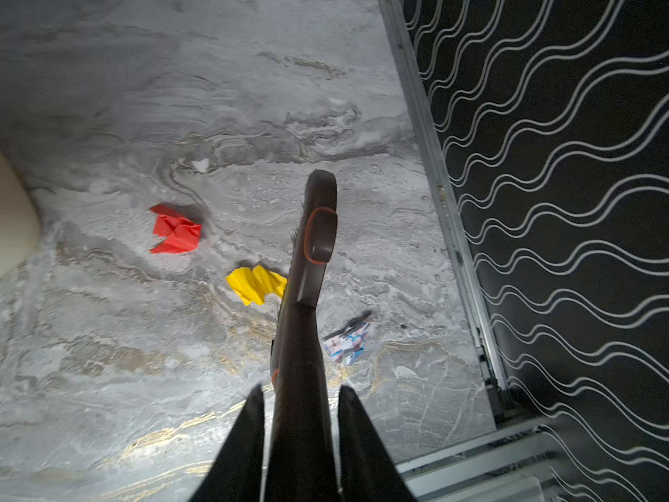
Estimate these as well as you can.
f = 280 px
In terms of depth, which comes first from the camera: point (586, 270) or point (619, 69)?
Point (619, 69)
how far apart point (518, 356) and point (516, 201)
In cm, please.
19.5 cm
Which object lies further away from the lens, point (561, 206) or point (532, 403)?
Point (532, 403)
